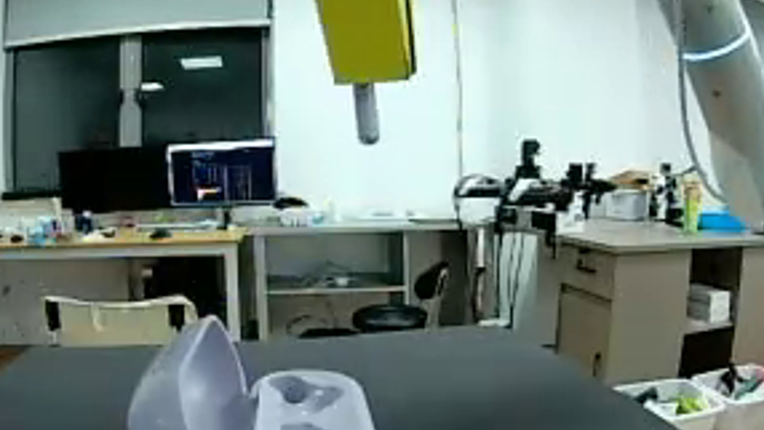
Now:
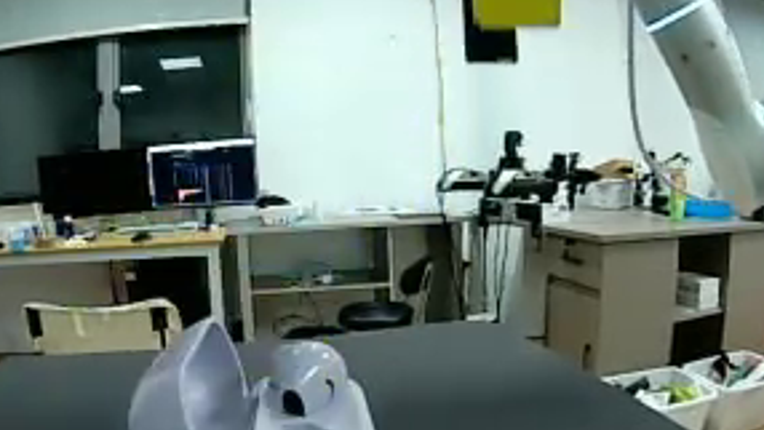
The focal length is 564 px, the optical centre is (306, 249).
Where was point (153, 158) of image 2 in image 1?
[173, 157]
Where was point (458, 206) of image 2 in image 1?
[474, 213]
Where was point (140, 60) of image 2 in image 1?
[161, 58]
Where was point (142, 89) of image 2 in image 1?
[163, 87]
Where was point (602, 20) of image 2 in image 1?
[626, 29]
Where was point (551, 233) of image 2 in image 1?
[565, 242]
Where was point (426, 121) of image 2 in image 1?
[444, 128]
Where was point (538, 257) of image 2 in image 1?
[552, 266]
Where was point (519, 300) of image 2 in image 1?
[532, 307]
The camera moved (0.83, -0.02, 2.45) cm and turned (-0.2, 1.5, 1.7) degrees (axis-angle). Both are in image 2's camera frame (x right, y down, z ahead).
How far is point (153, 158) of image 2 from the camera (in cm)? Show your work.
Match in image 1: (173, 157)
Lens distortion: small
With the camera's turn undone = (173, 157) rotated by (0.2, -1.5, -1.7) degrees = (155, 159)
Parallax in x = 155 - 153 = 2 px, too small to triangulate
Depth by eye: about 259.0 cm
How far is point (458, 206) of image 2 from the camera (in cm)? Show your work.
Match in image 1: (474, 213)
Lens distortion: small
With the camera's turn undone = (474, 213) rotated by (0.2, -1.5, -1.7) degrees = (457, 207)
Parallax in x = 457 - 458 = -1 px, too small to triangulate
Depth by eye: about 255.5 cm
